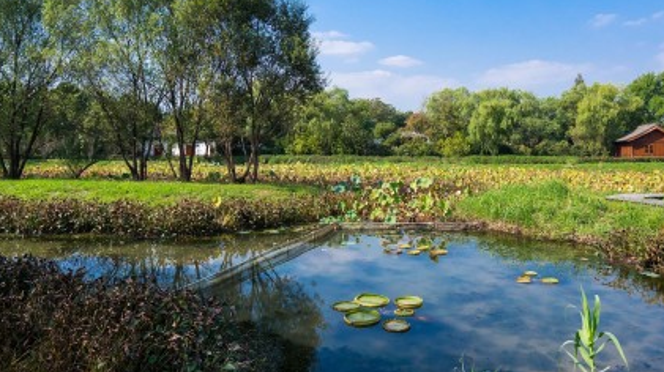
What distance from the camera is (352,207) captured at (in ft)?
53.0

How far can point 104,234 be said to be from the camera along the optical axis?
12.9 meters

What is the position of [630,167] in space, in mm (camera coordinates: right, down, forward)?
(19724, -1211, 33136)

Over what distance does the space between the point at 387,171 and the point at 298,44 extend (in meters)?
9.66

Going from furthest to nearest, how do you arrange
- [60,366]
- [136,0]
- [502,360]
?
[136,0] > [502,360] > [60,366]

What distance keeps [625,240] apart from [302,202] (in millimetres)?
8514

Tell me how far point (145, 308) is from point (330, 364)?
202cm

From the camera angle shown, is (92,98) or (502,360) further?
(92,98)

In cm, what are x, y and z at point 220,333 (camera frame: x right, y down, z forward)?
(-106, 139, 497)

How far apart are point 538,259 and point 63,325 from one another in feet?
27.9

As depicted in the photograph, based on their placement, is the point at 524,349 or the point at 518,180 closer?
the point at 524,349

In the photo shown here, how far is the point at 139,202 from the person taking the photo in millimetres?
14593

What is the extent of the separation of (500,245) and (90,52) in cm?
1837

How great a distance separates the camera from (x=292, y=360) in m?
5.61

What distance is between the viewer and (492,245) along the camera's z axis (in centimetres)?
1147

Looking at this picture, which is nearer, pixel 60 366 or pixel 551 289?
pixel 60 366

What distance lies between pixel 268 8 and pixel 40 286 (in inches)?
675

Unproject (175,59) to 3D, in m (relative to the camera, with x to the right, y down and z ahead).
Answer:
(-6.25, -5.11, 20.59)

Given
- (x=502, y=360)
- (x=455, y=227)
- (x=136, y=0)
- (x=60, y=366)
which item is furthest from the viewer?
(x=136, y=0)

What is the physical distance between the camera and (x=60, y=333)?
411 cm

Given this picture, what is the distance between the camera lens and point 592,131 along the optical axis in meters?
60.6

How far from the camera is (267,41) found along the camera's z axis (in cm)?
2011

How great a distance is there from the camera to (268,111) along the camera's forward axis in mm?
20958
